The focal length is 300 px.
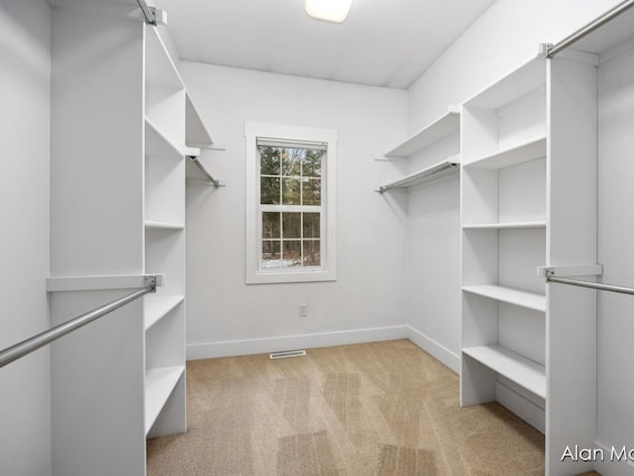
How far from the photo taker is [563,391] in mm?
1407

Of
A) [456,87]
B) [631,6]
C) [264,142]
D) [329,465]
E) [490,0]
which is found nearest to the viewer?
[631,6]

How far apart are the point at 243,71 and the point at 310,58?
0.69 meters

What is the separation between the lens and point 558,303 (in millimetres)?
1408

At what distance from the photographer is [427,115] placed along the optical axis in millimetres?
2935

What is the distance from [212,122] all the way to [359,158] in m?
1.50

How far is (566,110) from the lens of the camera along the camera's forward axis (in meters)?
1.40

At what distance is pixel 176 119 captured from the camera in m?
1.79

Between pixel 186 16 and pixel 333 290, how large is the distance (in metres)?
2.63

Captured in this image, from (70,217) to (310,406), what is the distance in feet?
5.68

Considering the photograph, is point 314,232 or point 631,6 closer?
point 631,6

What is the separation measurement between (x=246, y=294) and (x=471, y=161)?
2277 mm

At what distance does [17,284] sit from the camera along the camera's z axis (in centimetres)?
103

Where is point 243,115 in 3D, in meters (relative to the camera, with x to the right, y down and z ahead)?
(-0.71, -1.20, 3.01)

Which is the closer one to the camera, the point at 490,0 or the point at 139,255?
the point at 139,255

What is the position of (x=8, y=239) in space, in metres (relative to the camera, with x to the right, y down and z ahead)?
(-0.97, 0.00, 1.01)

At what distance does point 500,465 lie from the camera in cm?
149

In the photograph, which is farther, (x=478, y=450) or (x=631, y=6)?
(x=478, y=450)

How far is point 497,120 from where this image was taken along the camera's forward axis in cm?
202

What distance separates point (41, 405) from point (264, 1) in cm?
254

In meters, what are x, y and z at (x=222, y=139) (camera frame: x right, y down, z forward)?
(-0.90, -0.94, 2.97)

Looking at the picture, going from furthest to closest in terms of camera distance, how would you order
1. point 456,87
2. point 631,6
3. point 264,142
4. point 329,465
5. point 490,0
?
point 264,142 → point 456,87 → point 490,0 → point 329,465 → point 631,6

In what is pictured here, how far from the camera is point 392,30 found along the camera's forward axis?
2.40 metres
